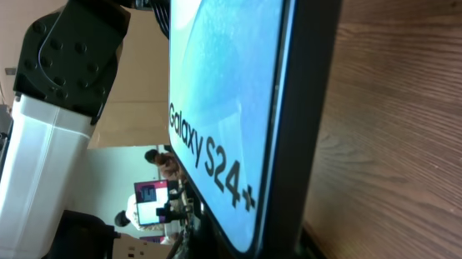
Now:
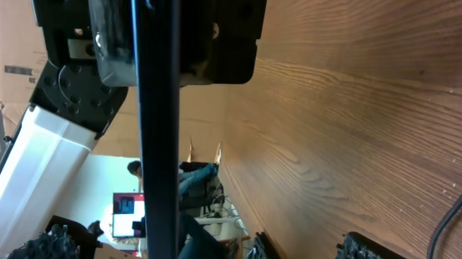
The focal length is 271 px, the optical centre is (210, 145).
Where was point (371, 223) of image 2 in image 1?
[402, 184]
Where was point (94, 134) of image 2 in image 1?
[89, 119]
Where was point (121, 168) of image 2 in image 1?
[138, 158]
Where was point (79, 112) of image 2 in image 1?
[69, 96]
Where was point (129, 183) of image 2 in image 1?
[148, 172]
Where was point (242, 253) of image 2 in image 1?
hidden
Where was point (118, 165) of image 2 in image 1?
[134, 155]
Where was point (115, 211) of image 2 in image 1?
[138, 201]
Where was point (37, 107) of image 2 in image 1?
[23, 96]
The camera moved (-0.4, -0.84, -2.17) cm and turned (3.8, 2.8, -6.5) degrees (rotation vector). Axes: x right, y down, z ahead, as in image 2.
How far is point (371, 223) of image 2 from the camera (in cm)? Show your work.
Match in image 1: (402, 184)
Lens distortion: small
Without the rotation = (402, 184) rotated by (-3.8, -2.8, 6.5) degrees = (379, 221)
Shift in x = 379 - 371 = 8 px, too small to triangulate
Depth: about 32.9 cm
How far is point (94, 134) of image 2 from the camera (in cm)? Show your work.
Match in image 1: (89, 119)
Lens distortion: small
Without the rotation = (89, 119) rotated by (-3.8, -2.8, 6.5) degrees = (76, 122)
Shift in x = 76 - 94 = -18 px
Pixels from centre = 76 - 210 = -134 px
Depth = (focal length * move right - pixels from centre * move ahead) / shift = (271 * (-0.4) - (-134) * (-2.17)) / (-18) = (-108.4 - 290.78) / (-18) = -399.18 / (-18) = 22.2 cm
